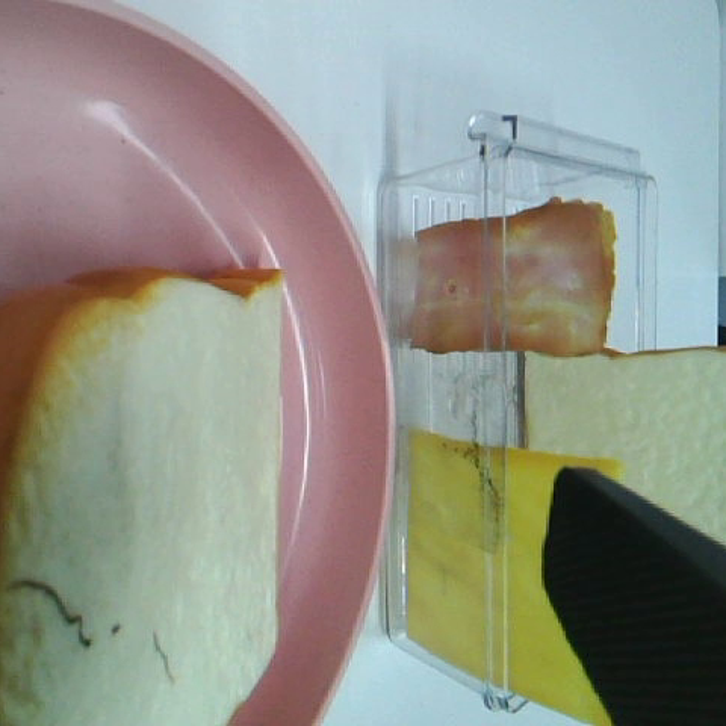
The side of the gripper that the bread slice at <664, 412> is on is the right.
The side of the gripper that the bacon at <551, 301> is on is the right.
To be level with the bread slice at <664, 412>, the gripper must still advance 16.6 cm.
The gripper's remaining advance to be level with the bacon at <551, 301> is 10.3 cm.
